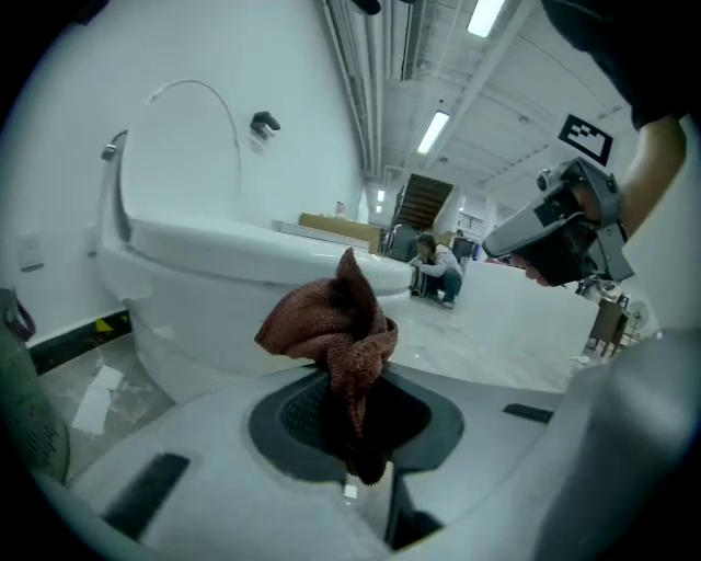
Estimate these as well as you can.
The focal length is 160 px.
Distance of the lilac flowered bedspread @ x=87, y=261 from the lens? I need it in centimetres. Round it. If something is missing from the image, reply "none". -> none
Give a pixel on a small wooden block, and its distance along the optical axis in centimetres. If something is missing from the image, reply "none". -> none
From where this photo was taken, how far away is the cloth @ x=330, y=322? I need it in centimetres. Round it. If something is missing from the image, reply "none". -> 10
